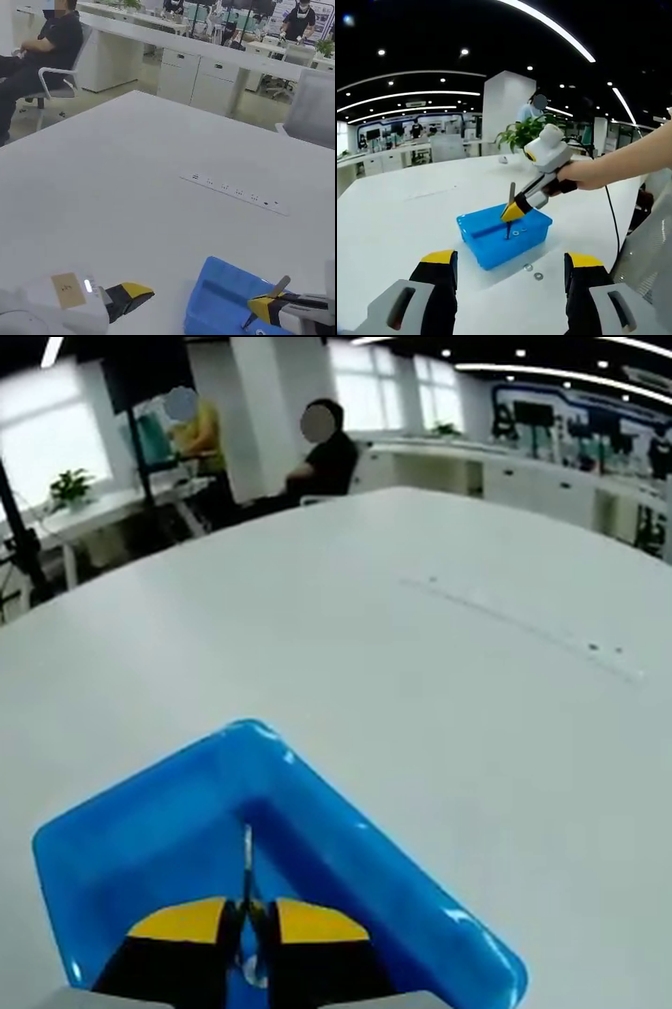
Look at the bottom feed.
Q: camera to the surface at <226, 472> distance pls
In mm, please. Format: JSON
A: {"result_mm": 2367}
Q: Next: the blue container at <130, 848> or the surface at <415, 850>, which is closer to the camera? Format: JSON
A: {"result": "blue container at <130, 848>"}
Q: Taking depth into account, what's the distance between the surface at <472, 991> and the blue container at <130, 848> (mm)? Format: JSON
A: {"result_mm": 164}
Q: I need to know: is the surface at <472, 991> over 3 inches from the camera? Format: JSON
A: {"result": true}
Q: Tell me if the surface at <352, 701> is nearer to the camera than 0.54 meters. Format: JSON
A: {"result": true}
